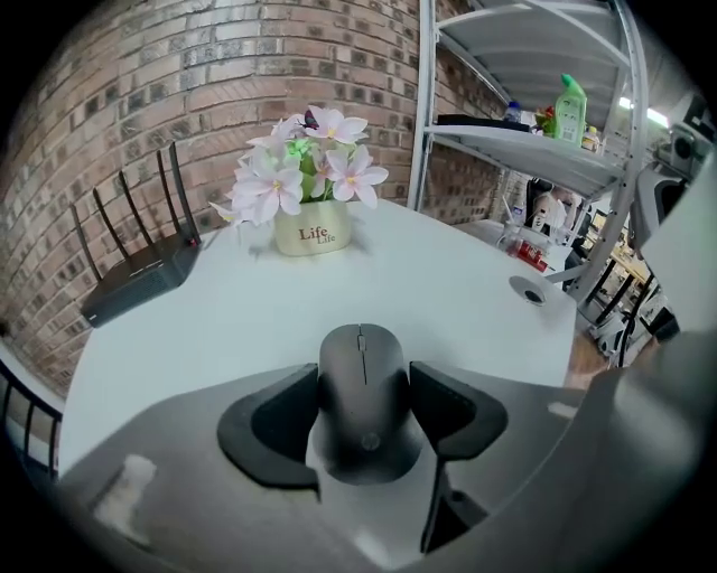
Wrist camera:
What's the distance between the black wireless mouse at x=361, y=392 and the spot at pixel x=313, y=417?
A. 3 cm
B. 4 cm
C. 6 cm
B
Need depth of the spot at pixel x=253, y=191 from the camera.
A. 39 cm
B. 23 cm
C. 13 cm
C
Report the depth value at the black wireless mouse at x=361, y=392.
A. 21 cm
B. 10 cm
B
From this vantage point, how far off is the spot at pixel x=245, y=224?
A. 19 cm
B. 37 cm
B
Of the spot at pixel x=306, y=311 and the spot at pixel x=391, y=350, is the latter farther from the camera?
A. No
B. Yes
A
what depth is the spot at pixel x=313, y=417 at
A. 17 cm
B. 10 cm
B
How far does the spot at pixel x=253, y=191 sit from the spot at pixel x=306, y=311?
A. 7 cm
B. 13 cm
B
